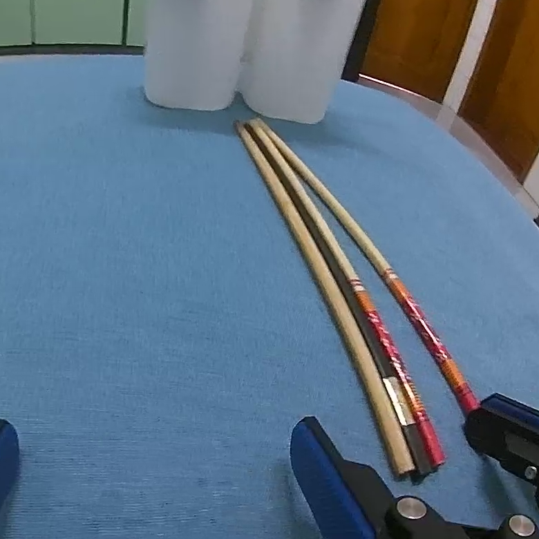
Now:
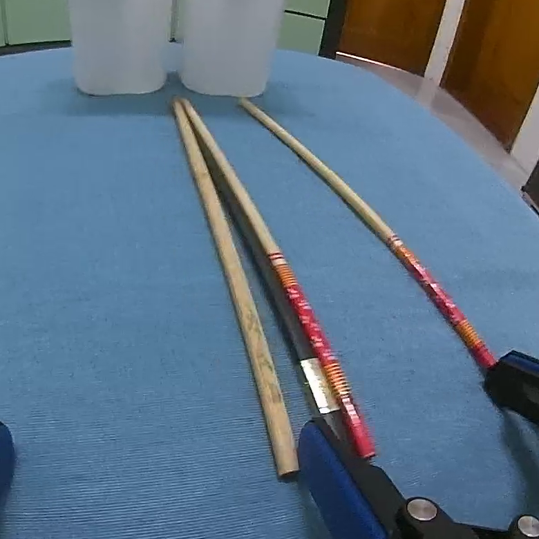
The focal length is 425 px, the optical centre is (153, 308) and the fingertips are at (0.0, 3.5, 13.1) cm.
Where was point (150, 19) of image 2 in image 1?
[227, 39]
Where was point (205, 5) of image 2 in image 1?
[280, 31]
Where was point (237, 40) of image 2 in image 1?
[306, 69]
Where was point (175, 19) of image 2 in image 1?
[249, 40]
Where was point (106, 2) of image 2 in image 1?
[187, 18]
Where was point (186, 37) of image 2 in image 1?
[256, 59]
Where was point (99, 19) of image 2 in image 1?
[179, 34]
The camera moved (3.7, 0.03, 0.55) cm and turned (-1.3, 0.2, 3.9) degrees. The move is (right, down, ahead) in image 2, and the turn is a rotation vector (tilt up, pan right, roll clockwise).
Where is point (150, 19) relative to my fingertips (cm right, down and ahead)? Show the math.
Match in image 1: (227, 39)
Lens distortion: too large to triangulate
Estimated depth ≈ 22.4 cm
Right of the camera ≈ -0.2 cm
Down from the camera ≈ -18.3 cm
From the fingertips = (right, down, depth) − fingertips = (-0.2, -18.3, 22.4) − (0.0, 3.5, 13.1) = (-0.2, -21.8, 9.3) cm
Is that point where the fingertips would close? no
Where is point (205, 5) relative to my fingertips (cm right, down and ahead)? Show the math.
Match in image 1: (280, 31)
Lens distortion: too large to triangulate
Estimated depth ≈ 21.8 cm
Right of the camera ≈ 3.3 cm
Down from the camera ≈ -19.3 cm
From the fingertips = (right, down, depth) − fingertips = (3.3, -19.3, 21.8) − (0.0, 3.5, 13.1) = (3.3, -22.8, 8.7) cm
Is that point where the fingertips would close? no
